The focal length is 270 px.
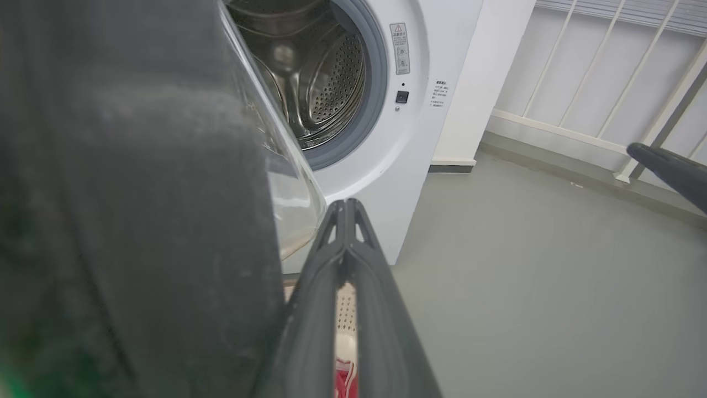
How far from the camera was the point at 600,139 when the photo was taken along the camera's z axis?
1520mm

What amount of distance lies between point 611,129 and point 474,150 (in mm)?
895

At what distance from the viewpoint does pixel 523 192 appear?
4.338 feet

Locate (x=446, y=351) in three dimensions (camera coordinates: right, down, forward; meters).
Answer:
(0.216, 0.360, 0.607)

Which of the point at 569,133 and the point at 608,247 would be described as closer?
the point at 608,247

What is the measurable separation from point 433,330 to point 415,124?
0.485m

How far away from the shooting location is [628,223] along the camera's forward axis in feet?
3.882

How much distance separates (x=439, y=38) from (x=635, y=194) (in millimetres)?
1660

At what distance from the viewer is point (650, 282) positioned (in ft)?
2.858

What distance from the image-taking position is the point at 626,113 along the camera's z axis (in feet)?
4.653

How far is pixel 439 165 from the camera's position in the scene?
1.347m

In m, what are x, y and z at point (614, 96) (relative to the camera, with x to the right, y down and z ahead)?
(1.454, -0.533, 1.424)

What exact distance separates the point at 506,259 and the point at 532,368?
36.3cm

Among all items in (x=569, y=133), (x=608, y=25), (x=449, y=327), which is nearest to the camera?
(x=449, y=327)

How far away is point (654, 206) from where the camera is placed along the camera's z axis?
1.319 meters

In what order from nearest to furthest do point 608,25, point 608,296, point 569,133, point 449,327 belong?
point 449,327
point 608,296
point 608,25
point 569,133

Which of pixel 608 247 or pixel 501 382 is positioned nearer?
pixel 501 382

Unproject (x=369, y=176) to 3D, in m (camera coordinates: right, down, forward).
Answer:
(0.040, -0.034, 0.582)

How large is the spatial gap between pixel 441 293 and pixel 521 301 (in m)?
0.236

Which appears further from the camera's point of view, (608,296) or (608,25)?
(608,25)

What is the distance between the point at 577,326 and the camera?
699mm

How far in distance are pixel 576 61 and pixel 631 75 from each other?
275 millimetres

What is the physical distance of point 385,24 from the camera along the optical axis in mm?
435
